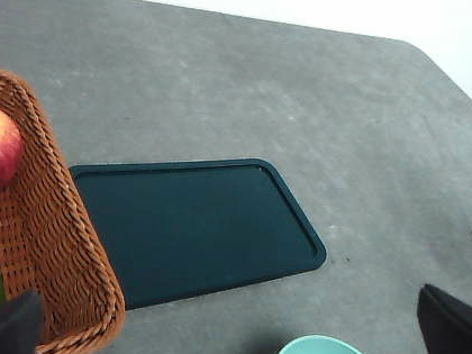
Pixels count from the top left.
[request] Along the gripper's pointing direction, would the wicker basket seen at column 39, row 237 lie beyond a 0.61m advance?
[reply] nope
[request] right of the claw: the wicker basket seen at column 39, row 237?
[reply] nope
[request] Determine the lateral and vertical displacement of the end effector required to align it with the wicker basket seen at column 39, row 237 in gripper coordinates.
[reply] left by 0.158m, down by 0.121m
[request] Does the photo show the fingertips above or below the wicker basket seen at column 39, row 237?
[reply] below
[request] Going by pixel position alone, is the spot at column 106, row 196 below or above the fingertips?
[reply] above
